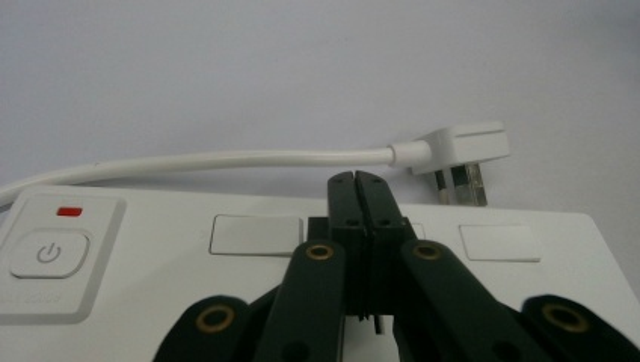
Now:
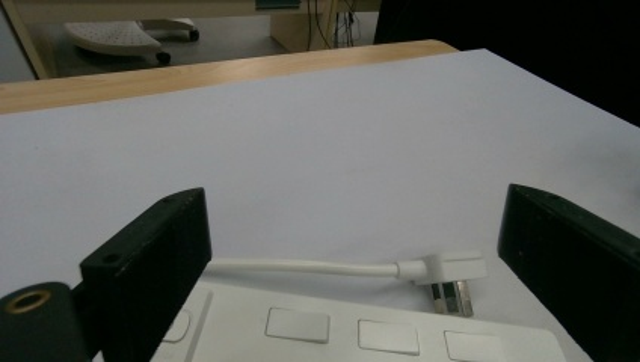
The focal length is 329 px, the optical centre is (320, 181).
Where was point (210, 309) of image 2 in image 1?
[123, 226]
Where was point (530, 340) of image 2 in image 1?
[565, 227]
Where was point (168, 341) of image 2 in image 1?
[51, 277]
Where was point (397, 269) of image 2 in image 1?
[392, 153]
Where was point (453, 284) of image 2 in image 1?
[465, 168]
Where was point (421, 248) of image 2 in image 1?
[418, 130]
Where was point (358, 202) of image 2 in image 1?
[334, 80]
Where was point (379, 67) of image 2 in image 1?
out of view
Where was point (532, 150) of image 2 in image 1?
[543, 12]
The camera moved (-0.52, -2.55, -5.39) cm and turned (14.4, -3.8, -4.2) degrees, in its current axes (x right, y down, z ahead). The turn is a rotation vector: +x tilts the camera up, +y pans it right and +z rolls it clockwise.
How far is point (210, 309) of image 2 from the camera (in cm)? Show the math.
Match in image 1: (123, 226)
Lens distortion: small
Without the rotation = (123, 226) rotated by (-14.4, 3.8, 4.2) degrees = (135, 297)
Disparity in x = 135 − 210 = -75 px
Pixels from centre = 135 − 320 = -185 px
Depth = (focal length × move right − pixels from centre × move ahead) ÷ disparity = (329 × (-0.52) − (-185) × (-5.39)) ÷ (-75) = (-171.08 − 997.15) ÷ (-75) = -1168.23 ÷ (-75) = 15.6 cm
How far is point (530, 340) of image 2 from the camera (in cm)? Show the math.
Match in image 1: (565, 227)
Lens distortion: small
Without the rotation = (565, 227) rotated by (-14.4, 3.8, 4.2) degrees = (615, 344)
Disparity in x = 615 − 530 = 85 px
Pixels from centre = 615 − 320 = 295 px
Depth = (focal length × move right − pixels from centre × move ahead) ÷ disparity = (329 × (-0.52) − 295 × (-5.39)) ÷ 85 = (-171.08 − (-1590.05)) ÷ 85 = 1418.97 ÷ 85 = 16.7 cm
